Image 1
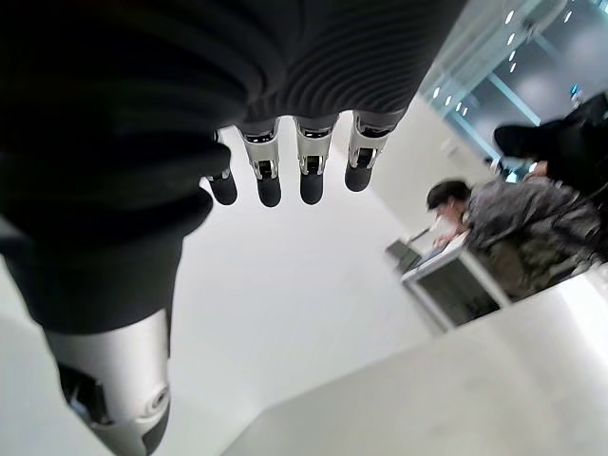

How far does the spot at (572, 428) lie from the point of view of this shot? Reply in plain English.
About 0.236 m from the camera.
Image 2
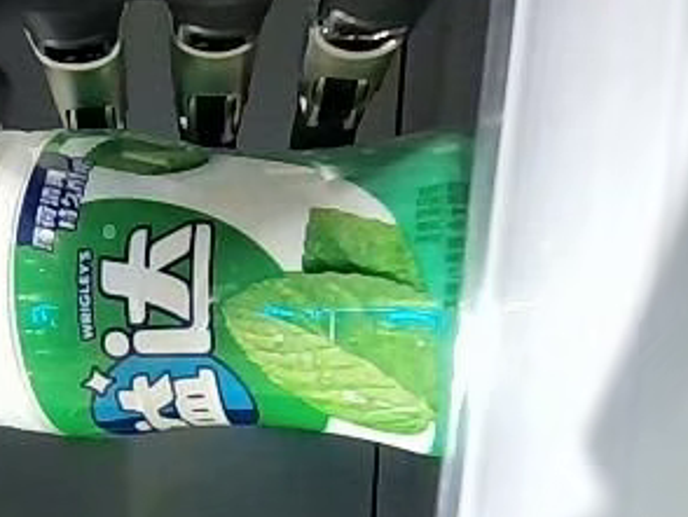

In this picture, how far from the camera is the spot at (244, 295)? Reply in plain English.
The spot at (244, 295) sits about 0.103 m away.
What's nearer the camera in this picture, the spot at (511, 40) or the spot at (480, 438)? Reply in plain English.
The nearer one is the spot at (511, 40).
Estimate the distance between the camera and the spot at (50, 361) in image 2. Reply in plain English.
It's roughly 0.103 m from the lens.
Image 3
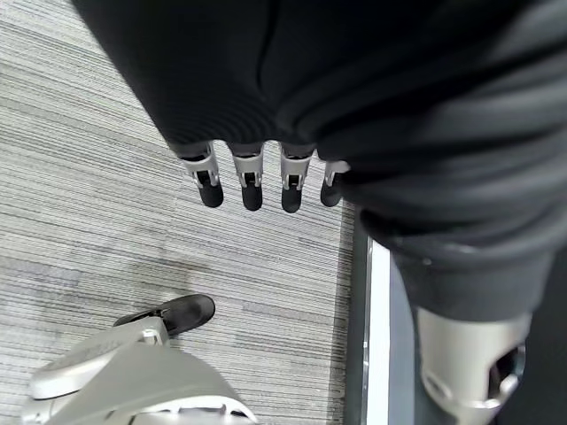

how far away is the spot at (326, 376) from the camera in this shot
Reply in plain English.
The spot at (326, 376) sits about 0.661 m away.
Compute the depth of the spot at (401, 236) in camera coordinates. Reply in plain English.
The spot at (401, 236) sits about 0.069 m away.
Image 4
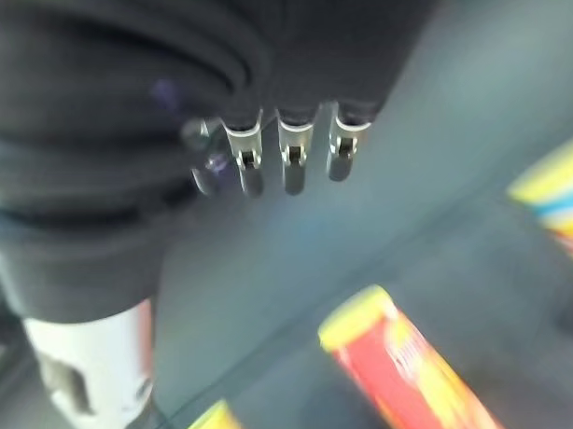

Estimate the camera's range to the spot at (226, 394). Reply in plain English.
Roughly 0.458 m.
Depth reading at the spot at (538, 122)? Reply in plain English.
The depth is 0.361 m.
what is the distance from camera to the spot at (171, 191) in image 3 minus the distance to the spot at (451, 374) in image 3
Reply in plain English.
Looks like 0.506 m.
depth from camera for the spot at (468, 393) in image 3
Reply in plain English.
Its depth is about 0.092 m.
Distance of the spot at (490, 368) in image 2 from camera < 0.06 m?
No.
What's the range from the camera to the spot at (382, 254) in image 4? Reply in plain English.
0.401 m.
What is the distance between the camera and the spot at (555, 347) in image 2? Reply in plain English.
Roughly 0.116 m.
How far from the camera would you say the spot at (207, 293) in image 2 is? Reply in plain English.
0.104 m.
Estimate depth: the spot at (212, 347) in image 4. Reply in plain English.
0.467 m.
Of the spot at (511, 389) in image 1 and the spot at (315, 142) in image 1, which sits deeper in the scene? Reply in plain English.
The spot at (511, 389) in image 1 is the farther one.
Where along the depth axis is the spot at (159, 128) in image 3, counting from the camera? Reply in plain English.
Roughly 0.094 m from the viewpoint.
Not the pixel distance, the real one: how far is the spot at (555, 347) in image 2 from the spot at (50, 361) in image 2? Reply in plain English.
It's about 0.073 m.
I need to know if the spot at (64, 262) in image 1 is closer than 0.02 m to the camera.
No.
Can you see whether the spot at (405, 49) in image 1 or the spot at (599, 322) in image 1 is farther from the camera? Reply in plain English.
The spot at (599, 322) in image 1 is more distant.
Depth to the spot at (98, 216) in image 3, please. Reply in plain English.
Maybe 0.538 m.
